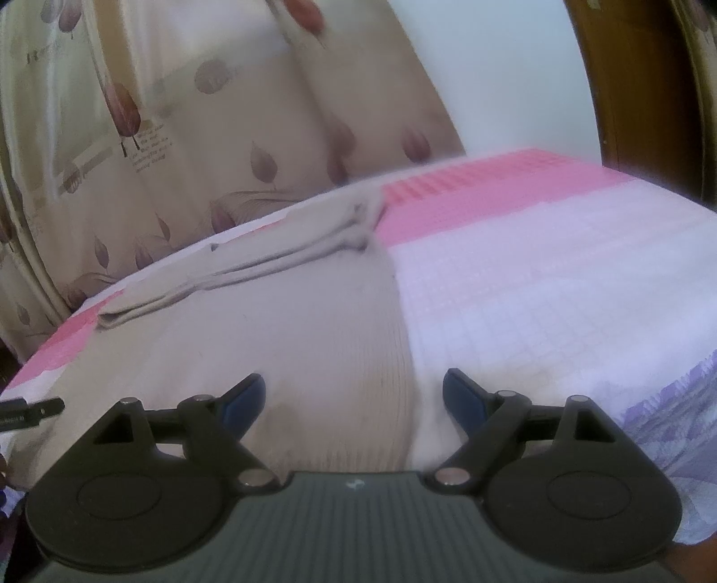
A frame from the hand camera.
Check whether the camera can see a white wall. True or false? true
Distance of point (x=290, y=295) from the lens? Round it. about 11 inches
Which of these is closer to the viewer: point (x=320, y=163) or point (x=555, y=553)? point (x=555, y=553)
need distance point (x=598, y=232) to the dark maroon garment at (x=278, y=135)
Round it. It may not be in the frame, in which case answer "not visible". not visible
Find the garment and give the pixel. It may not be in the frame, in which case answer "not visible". (x=291, y=350)
